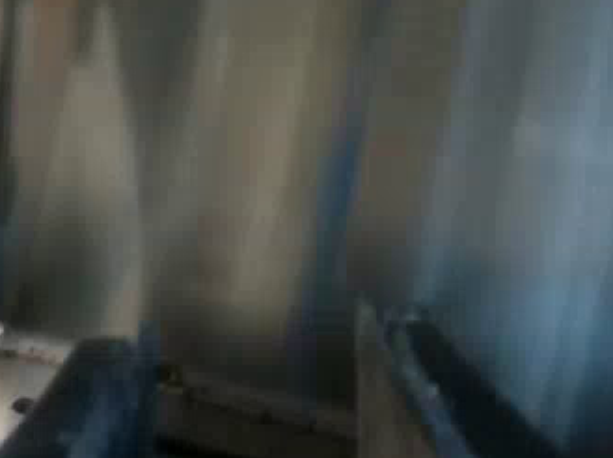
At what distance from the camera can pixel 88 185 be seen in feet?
0.758

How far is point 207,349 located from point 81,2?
79 mm

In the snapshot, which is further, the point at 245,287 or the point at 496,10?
the point at 245,287

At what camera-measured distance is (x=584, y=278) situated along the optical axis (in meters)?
0.217

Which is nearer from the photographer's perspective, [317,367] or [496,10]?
[496,10]

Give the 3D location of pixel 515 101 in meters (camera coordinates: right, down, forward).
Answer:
(0.037, -0.023, 0.204)

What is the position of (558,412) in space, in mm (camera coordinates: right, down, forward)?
(50, 36, 232)

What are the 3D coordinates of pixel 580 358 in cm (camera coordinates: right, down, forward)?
(5.3, 2.5, 22.5)

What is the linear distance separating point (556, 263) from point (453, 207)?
2.2cm

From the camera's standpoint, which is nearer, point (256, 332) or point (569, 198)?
point (569, 198)

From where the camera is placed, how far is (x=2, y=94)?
0.221m

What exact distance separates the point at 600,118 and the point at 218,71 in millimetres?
69

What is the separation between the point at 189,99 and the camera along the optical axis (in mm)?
217

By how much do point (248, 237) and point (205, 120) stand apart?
0.087 ft

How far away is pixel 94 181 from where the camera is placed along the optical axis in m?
0.230

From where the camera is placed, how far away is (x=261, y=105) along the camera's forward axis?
214 mm

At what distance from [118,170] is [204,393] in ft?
0.171

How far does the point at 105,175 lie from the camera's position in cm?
22.9

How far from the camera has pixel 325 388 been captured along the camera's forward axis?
242 millimetres

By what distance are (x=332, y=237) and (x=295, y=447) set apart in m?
0.045

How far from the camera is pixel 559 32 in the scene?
19.7 centimetres
